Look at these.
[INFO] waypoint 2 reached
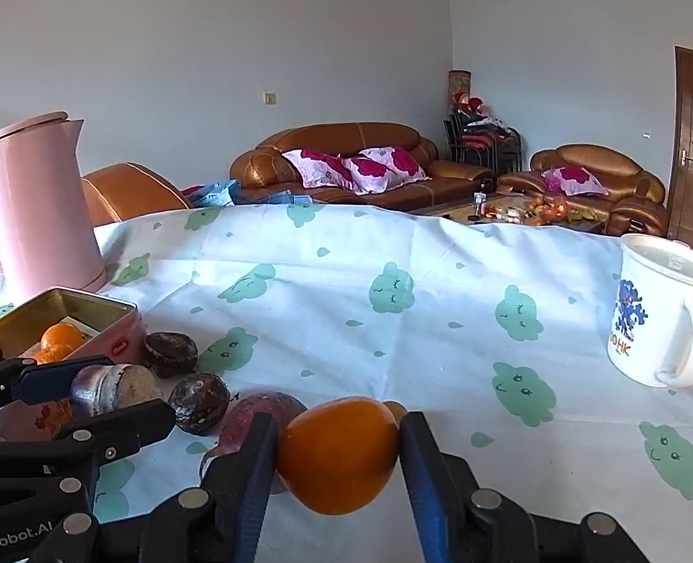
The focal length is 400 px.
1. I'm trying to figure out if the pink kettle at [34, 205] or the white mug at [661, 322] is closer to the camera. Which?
Of the pink kettle at [34, 205] and the white mug at [661, 322], the one in front from the camera's view is the white mug.
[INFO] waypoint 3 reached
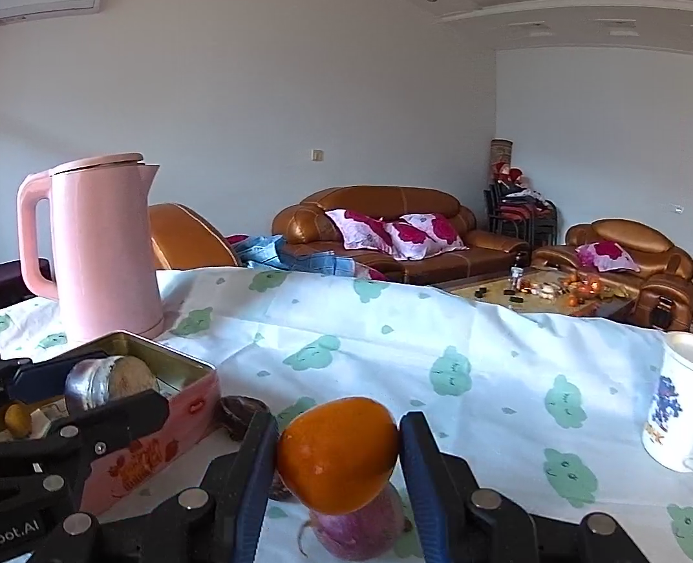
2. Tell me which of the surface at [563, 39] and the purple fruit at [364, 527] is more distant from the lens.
Between the surface at [563, 39] and the purple fruit at [364, 527], the object deeper in the scene is the surface at [563, 39].
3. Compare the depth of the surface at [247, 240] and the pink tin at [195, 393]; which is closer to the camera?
Between the surface at [247, 240] and the pink tin at [195, 393], the lens is nearest to the pink tin at [195, 393].
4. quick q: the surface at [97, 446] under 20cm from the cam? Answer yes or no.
Yes.
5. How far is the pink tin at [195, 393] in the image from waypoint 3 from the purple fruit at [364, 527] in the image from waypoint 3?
In the real scene, the pink tin at [195, 393] in the image from waypoint 3 and the purple fruit at [364, 527] in the image from waypoint 3 are separated by 16.2cm, point to point.
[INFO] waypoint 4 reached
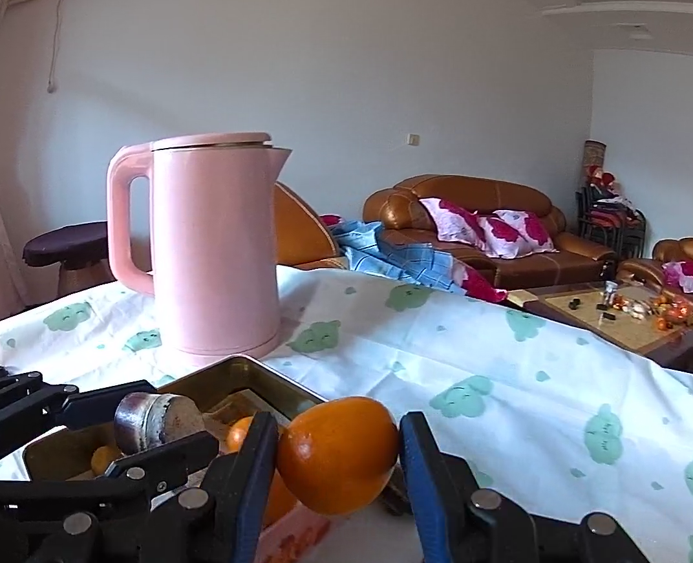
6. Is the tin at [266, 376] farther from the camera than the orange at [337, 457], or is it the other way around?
Between the tin at [266, 376] and the orange at [337, 457], the more distant from the lens is the tin.
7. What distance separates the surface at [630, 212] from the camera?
In camera coordinates, the surface at [630, 212] has a depth of 321.4cm.
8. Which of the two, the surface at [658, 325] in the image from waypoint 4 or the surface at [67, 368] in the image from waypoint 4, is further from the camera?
Between the surface at [658, 325] in the image from waypoint 4 and the surface at [67, 368] in the image from waypoint 4, the object deeper in the scene is the surface at [658, 325] in the image from waypoint 4.
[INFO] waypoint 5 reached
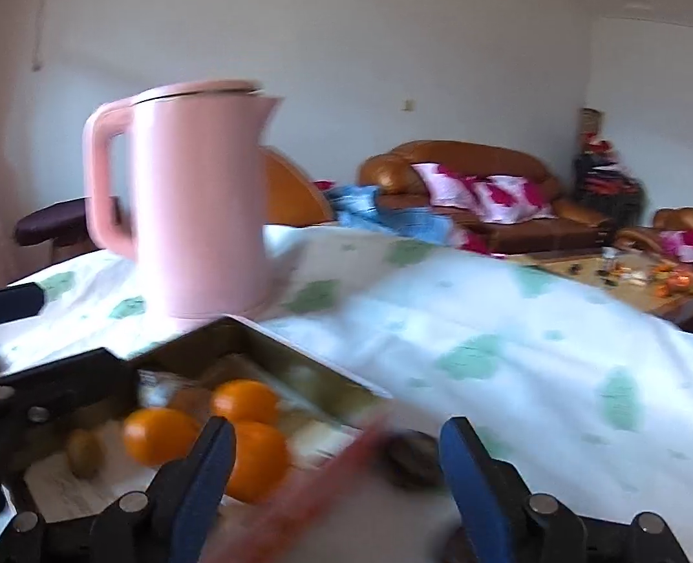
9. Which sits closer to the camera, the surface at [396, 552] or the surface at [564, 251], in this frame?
The nearer to the camera, of the surface at [396, 552] and the surface at [564, 251], is the surface at [396, 552].
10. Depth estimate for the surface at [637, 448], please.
In camera coordinates, the surface at [637, 448] has a depth of 22.5cm.
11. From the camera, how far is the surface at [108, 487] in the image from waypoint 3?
Relative to the camera, the surface at [108, 487] in the image from waypoint 3 sits at a depth of 19.2cm.
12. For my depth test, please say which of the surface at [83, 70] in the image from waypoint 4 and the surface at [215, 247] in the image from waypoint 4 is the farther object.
Between the surface at [83, 70] in the image from waypoint 4 and the surface at [215, 247] in the image from waypoint 4, the greater distance from the camera belongs to the surface at [83, 70] in the image from waypoint 4.
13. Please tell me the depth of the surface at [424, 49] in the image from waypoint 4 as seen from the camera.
The picture puts the surface at [424, 49] in the image from waypoint 4 at a depth of 269.3cm.
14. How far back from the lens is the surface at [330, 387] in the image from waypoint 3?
In camera coordinates, the surface at [330, 387] in the image from waypoint 3 has a depth of 35.8cm.
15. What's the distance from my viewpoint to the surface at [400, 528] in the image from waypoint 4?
Looking through the camera, the surface at [400, 528] in the image from waypoint 4 is about 21.3cm away.
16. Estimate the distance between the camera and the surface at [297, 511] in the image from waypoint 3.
Measured from the camera, the surface at [297, 511] in the image from waypoint 3 is 21.0cm away.
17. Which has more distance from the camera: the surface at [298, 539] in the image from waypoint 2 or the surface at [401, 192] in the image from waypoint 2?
For the surface at [401, 192] in the image from waypoint 2 versus the surface at [298, 539] in the image from waypoint 2, the deeper object is the surface at [401, 192] in the image from waypoint 2.
